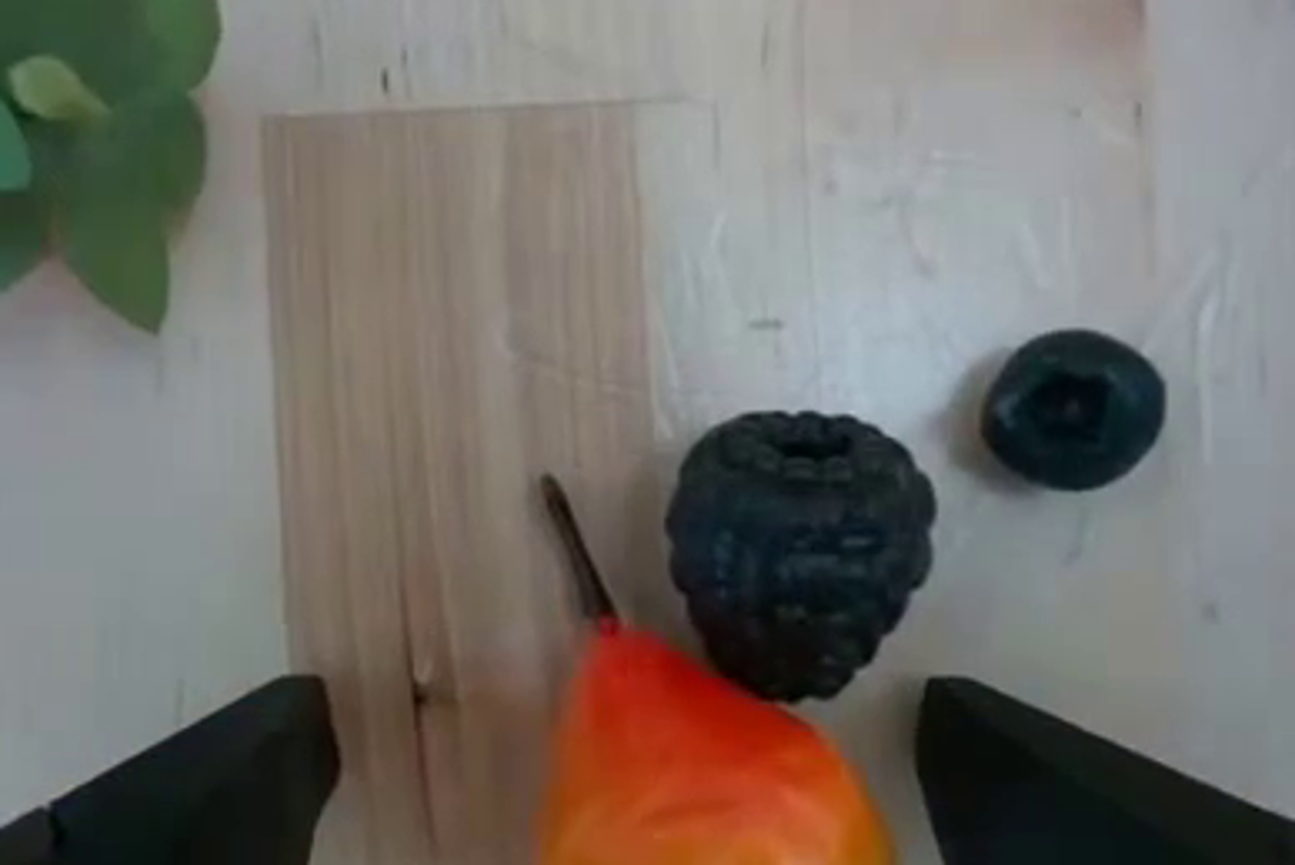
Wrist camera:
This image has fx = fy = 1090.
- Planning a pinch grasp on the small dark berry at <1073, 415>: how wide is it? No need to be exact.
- 15 millimeters
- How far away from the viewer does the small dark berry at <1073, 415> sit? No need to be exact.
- 99 millimeters
